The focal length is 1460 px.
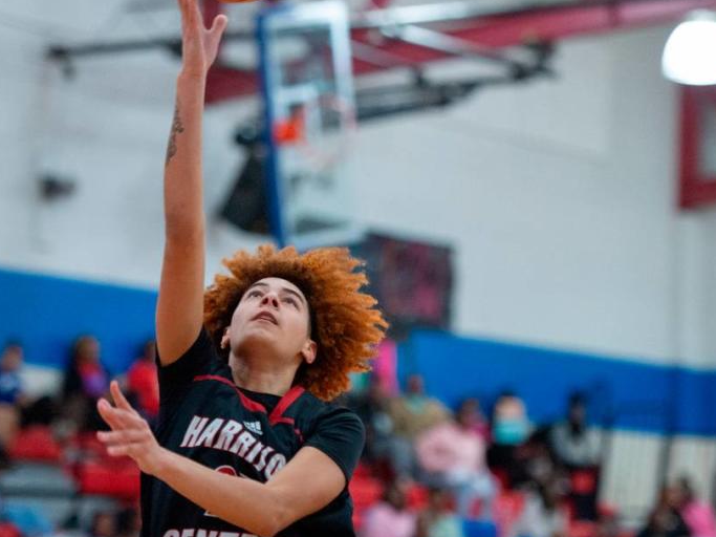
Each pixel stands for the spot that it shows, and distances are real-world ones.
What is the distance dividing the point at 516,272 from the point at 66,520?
8.17 meters

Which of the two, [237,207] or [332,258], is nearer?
[332,258]

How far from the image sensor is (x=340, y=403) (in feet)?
14.6

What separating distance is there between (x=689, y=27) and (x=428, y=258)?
6.00m

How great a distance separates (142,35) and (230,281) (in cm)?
1094

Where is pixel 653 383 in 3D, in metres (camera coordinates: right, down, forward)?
(4.07, 1.58, 20.20)

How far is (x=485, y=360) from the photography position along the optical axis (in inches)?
711

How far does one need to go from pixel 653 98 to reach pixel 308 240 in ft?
31.3

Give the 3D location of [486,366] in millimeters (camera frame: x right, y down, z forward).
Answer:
(1588, 1207, 18051)

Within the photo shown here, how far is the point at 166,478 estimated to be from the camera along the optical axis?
303cm

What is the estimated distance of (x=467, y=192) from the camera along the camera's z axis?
59.0 ft

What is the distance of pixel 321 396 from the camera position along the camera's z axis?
4.06m

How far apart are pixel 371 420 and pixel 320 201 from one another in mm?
2673

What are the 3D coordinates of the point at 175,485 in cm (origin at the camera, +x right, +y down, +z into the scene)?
(-38, 45, 304)

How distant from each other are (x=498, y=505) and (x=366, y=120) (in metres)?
4.30

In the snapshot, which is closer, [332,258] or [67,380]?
[332,258]

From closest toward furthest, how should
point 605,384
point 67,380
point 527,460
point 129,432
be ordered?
point 129,432 < point 67,380 < point 527,460 < point 605,384

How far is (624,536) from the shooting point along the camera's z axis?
16686 mm

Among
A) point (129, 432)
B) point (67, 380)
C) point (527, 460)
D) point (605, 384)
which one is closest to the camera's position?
point (129, 432)

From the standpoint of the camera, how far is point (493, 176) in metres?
18.3

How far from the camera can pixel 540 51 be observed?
45.5 ft

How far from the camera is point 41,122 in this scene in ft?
45.8

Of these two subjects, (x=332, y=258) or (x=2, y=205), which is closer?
(x=332, y=258)
